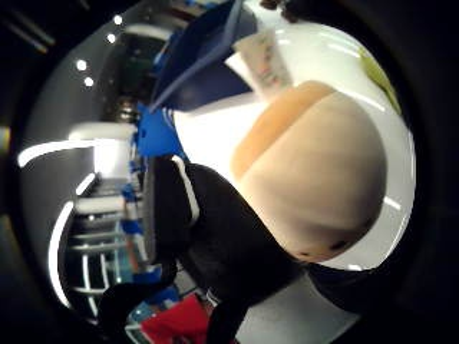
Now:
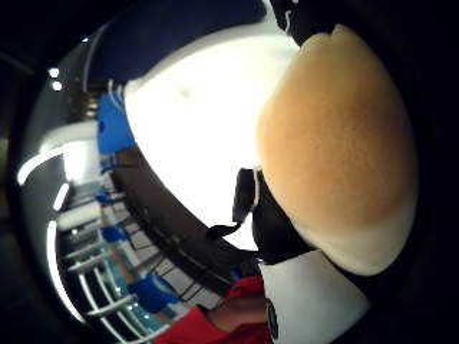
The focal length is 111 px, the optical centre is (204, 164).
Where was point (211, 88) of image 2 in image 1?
[228, 130]
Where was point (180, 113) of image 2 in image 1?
[212, 140]
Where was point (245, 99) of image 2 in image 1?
[242, 138]
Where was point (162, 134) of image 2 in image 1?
[201, 149]
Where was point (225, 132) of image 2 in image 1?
[232, 153]
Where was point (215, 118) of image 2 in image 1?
[229, 145]
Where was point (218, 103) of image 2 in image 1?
[230, 138]
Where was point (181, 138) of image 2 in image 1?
[211, 153]
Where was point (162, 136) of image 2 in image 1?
[201, 151]
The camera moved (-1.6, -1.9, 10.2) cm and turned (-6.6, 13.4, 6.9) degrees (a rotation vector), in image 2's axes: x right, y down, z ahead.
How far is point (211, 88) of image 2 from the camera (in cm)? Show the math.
Same point in image 1: (228, 130)
Lens distortion: too large to triangulate
Estimated depth ≈ 8.4 cm
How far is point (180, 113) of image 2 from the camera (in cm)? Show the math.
Same point in image 1: (212, 140)
Lens distortion: small
With the camera's turn undone = (212, 140) rotated by (6.6, -13.4, -6.9) degrees = (182, 127)
Shift in y = 127 − 113 = 14 px
Pixels from centre = 127 − 164 = -37 px
Depth = (focal length × move down − pixels from centre × move ahead) / shift = (111 × (-1.9) − (-37) × 10.2) / 14 = (-210.9 − (-377.4)) / 14 = 166.5 / 14 = 11.9 cm
